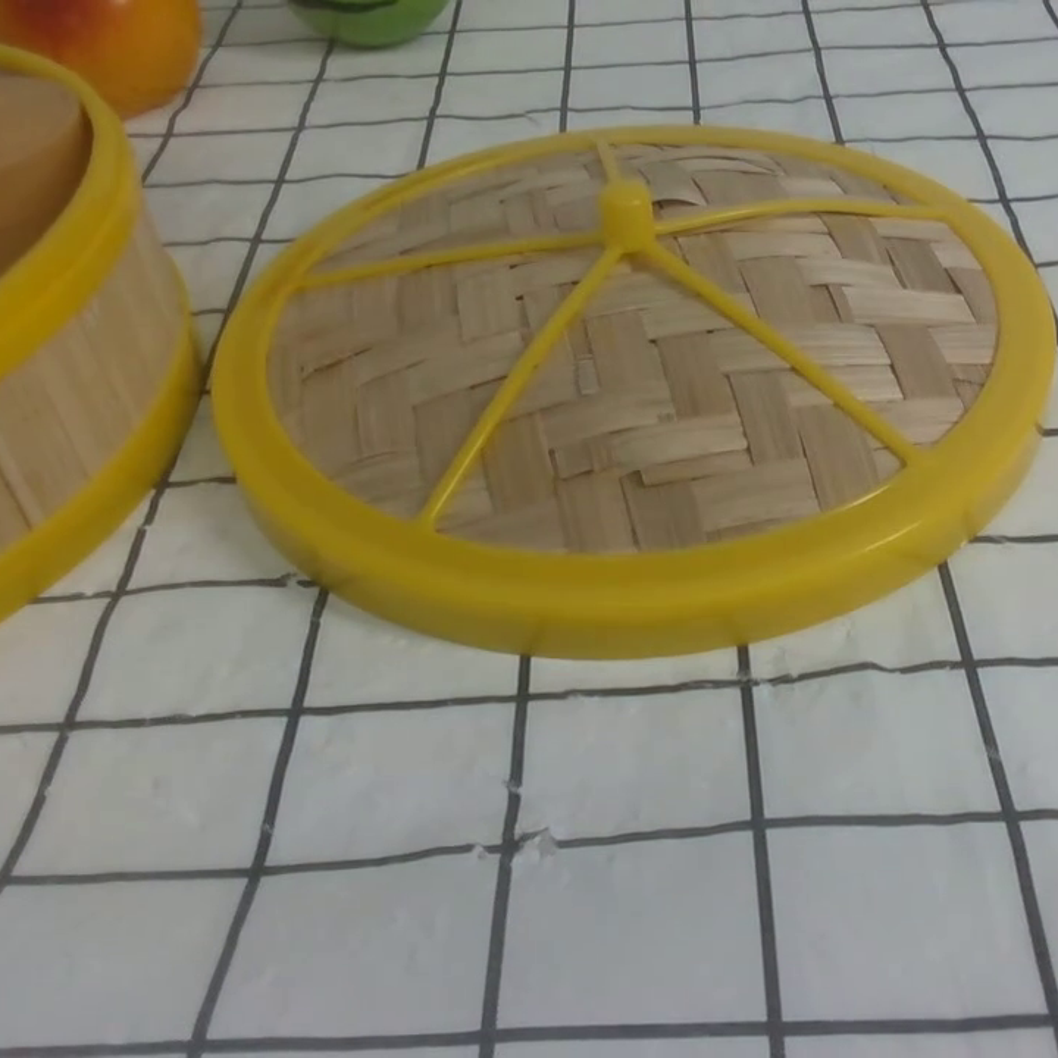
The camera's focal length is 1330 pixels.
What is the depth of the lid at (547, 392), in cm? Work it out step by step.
True size ≈ 21.1 cm
Opposite edges: (213, 392), (1051, 392)
Size in the image = 1051 - 213 = 838 px
Depth = focal length * true size / size in the image = 1330 * 21.1 / 838 = 33.5 cm
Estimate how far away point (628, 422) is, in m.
0.311
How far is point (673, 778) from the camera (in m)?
0.267
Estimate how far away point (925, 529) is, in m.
0.295
